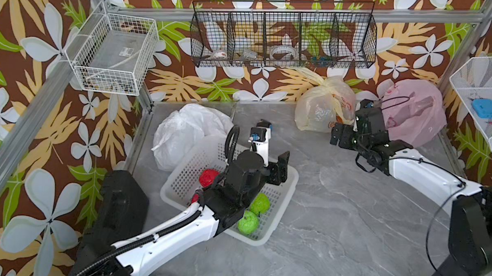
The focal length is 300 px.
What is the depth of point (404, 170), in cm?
61.3
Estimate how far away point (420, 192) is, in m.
0.59
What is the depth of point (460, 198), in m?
0.49
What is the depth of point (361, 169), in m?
0.77
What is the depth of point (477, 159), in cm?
100.6
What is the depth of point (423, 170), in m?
0.57
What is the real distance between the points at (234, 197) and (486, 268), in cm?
44.8
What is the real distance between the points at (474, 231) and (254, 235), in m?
0.58
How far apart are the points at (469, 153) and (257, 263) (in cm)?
81.2
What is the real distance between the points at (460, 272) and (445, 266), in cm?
4.5
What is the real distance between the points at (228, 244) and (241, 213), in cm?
31.6
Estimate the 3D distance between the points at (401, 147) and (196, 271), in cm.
63.1
